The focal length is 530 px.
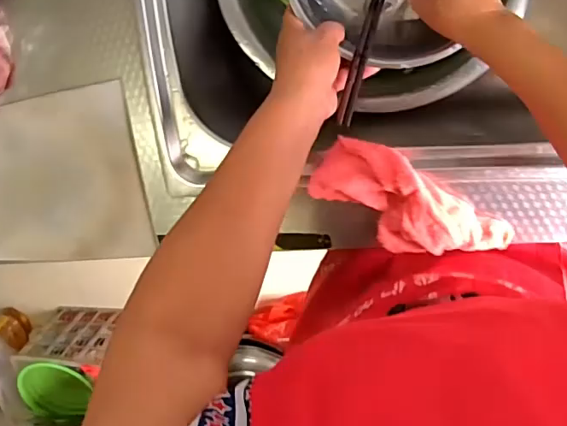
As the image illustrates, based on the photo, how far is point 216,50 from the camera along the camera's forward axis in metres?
0.578

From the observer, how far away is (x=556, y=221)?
454 mm

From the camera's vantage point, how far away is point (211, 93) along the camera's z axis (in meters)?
0.555

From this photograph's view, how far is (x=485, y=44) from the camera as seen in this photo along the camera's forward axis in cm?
36.9

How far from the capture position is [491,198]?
1.511 ft
